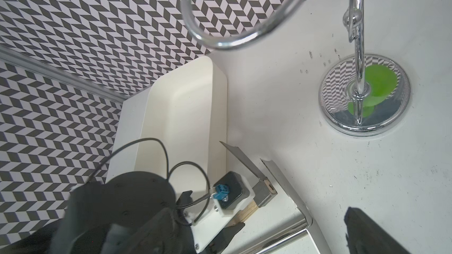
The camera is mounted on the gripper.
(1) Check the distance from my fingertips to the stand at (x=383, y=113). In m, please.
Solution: Distance is 0.288 metres.
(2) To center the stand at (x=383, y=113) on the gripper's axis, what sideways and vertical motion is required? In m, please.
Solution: Shift 0.213 metres right and 0.041 metres down.
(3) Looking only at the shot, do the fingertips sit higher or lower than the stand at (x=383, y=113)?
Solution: The fingertips are lower in the shot.
